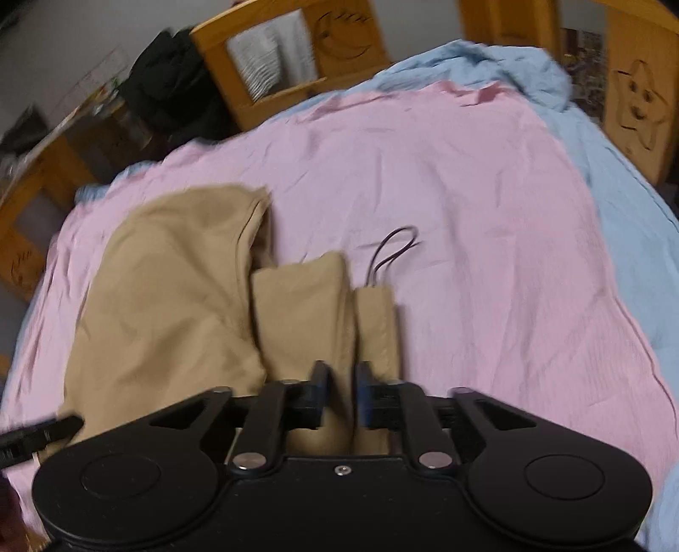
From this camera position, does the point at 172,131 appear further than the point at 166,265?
Yes

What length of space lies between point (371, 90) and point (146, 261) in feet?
1.33

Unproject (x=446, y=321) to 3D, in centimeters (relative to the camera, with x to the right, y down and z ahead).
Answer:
(6.5, 1.8, 20.0)

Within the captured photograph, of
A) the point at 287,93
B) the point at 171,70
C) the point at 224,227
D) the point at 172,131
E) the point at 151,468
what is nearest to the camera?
the point at 151,468

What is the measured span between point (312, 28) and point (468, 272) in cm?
48.8

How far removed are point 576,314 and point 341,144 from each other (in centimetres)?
33.0

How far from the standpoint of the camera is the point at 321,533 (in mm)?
39

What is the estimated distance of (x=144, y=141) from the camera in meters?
0.86

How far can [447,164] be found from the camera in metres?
0.29

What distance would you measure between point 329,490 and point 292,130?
1.556ft

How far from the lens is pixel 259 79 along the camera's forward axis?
0.76 meters

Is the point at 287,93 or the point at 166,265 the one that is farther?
the point at 287,93

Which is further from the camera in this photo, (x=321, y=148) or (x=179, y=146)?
(x=179, y=146)

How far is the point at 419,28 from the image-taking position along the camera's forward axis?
0.39 m

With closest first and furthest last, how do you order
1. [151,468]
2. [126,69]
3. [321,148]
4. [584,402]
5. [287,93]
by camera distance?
[151,468] < [584,402] < [321,148] < [287,93] < [126,69]

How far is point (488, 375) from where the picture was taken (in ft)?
0.55

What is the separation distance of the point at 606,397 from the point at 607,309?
0.06m

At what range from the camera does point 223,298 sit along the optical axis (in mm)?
207

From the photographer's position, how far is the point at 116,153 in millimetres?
740

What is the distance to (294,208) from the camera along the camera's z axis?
0.32 m

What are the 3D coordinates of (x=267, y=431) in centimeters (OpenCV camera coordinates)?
(-1.7, 3.0, 6.4)

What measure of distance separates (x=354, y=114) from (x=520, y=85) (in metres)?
0.25

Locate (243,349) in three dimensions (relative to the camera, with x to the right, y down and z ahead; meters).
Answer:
(-0.054, 0.030, 0.160)
